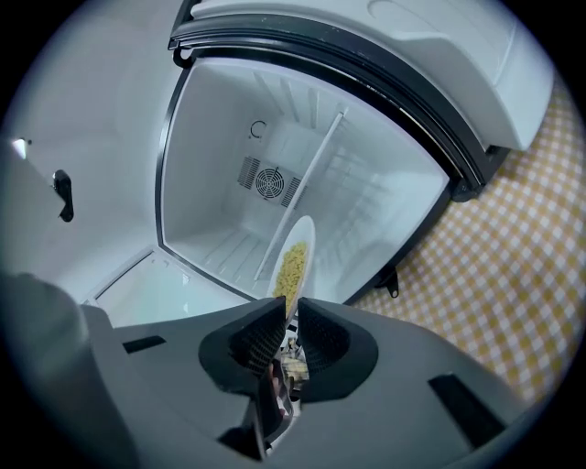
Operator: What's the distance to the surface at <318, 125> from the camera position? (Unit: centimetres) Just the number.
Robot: 24.0
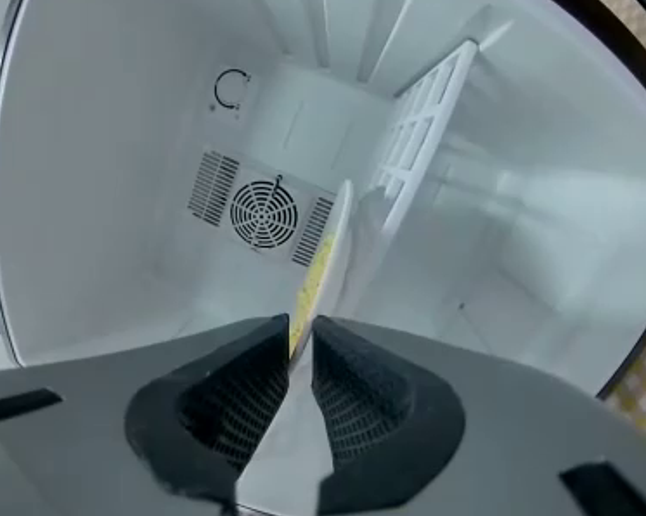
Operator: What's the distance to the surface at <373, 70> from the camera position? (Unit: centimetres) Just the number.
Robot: 17.1
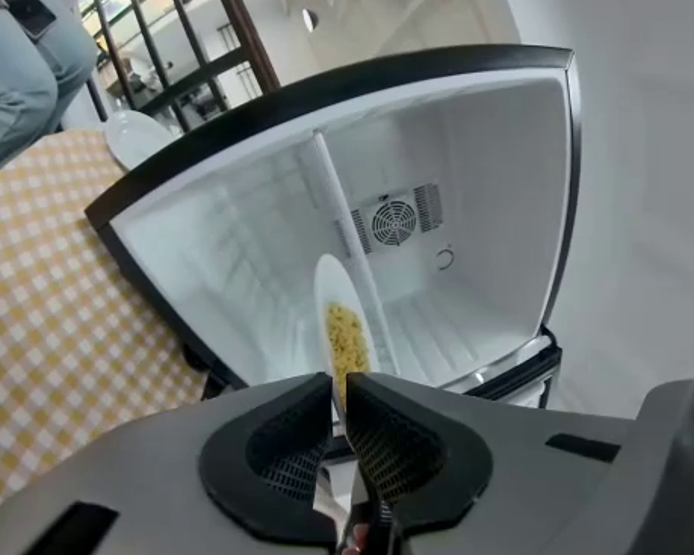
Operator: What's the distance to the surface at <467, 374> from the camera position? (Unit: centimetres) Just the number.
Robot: 32.6
